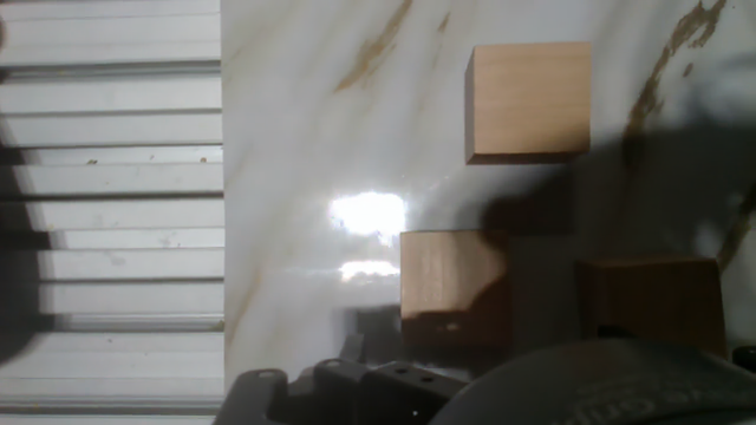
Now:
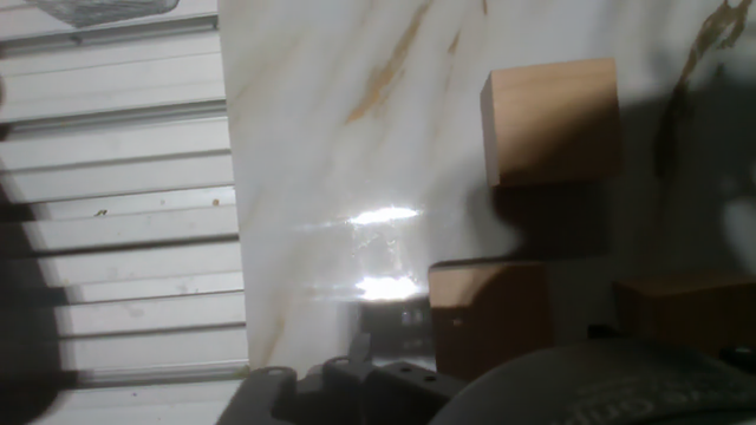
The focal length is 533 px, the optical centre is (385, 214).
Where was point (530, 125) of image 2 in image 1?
[508, 100]
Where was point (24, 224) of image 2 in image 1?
[14, 168]
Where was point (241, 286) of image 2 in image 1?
[222, 243]
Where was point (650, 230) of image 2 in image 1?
[615, 214]
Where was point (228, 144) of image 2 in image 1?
[220, 104]
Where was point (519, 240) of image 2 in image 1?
[490, 215]
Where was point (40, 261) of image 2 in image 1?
[28, 205]
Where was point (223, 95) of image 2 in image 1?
[219, 55]
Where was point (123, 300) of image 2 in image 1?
[105, 248]
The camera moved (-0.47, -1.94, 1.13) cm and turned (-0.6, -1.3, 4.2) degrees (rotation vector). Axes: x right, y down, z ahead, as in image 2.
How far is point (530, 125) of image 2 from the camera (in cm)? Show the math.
Same point in image 1: (508, 100)
Lens distortion: small
Without the rotation = (508, 100) rotated by (0.6, 1.3, -4.2) degrees = (512, 84)
Shift in y = 84 - 125 = -41 px
Pixels from centre = 84 - 214 = -130 px
Depth = (focal length * move down - pixels from centre * move ahead) / shift = (533 * (-1.94) - (-130) * 1.13) / (-41) = (-1034.02 - (-146.9)) / (-41) = -887.12 / (-41) = 21.6 cm
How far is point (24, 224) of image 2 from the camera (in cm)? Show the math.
Same point in image 1: (14, 168)
Lens distortion: small
Without the rotation = (14, 168) rotated by (0.6, 1.3, -4.2) degrees = (29, 190)
Shift in y = 190 - 224 = -34 px
Pixels from centre = 190 - 214 = -24 px
Depth = (focal length * move down - pixels from centre * move ahead) / shift = (533 * (-1.94) - (-24) * 1.13) / (-34) = (-1034.02 - (-27.12)) / (-34) = -1006.9 / (-34) = 29.6 cm
